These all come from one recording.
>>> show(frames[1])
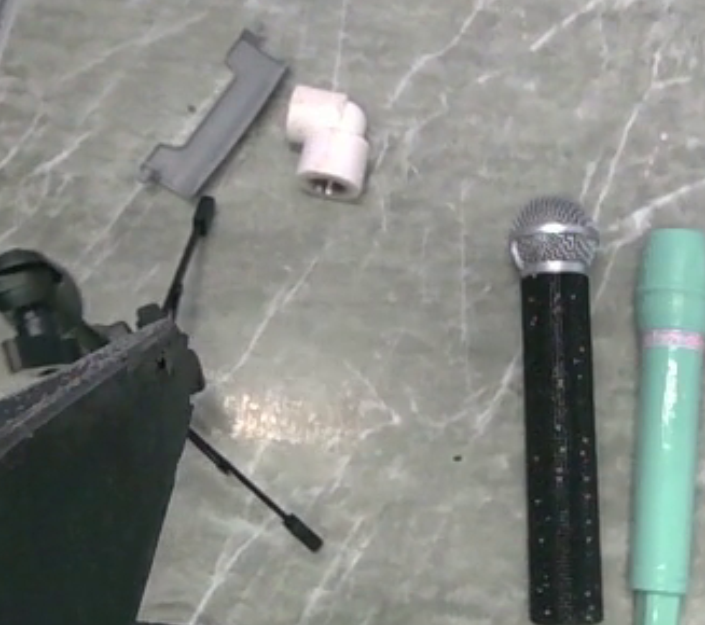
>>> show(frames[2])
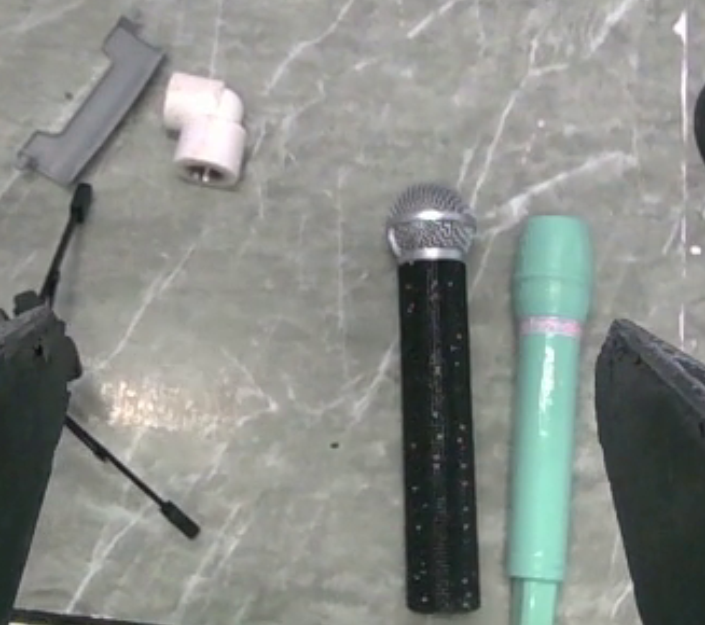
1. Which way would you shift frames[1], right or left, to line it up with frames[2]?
left
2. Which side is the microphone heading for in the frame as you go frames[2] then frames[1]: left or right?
right
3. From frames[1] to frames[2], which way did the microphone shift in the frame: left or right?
left
